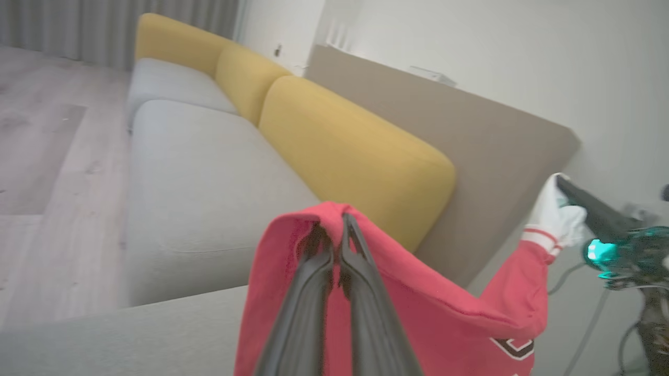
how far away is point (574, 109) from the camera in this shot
approximately 83.2 centimetres
